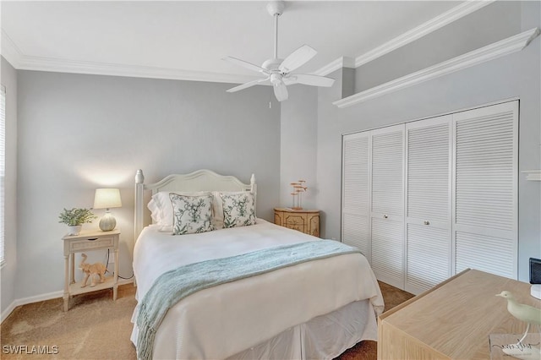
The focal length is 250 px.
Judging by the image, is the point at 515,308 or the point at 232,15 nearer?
the point at 515,308

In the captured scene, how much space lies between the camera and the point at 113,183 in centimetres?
307

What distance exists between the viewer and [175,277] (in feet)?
4.84

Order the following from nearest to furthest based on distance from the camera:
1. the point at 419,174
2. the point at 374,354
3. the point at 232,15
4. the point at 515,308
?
the point at 515,308 < the point at 374,354 < the point at 232,15 < the point at 419,174

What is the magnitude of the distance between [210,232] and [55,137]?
6.85 ft

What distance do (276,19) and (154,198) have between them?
232 cm

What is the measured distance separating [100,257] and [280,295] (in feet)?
8.51

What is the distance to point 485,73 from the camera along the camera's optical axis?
2109 mm

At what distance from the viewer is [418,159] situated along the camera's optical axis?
2.62 m

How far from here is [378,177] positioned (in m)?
3.02

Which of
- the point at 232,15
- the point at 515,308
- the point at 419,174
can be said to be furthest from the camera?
the point at 419,174

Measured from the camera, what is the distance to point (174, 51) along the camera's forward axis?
9.27ft

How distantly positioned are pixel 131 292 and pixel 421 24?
166 inches

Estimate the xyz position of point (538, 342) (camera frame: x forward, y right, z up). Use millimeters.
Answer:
(787, 843, -511)

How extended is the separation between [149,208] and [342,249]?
233 centimetres

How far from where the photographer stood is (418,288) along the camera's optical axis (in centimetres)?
263

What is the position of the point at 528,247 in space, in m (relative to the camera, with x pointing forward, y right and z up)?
(1.89, 1.94, -0.51)

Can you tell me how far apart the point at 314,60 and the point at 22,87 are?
332 cm

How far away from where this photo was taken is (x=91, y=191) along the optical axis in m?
2.98

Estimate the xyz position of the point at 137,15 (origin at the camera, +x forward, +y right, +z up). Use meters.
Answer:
(2.19, -1.16, 1.43)

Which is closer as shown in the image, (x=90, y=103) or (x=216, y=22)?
(x=216, y=22)

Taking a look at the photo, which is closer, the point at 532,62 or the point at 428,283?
the point at 532,62

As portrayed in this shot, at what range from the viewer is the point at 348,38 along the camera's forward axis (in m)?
2.70
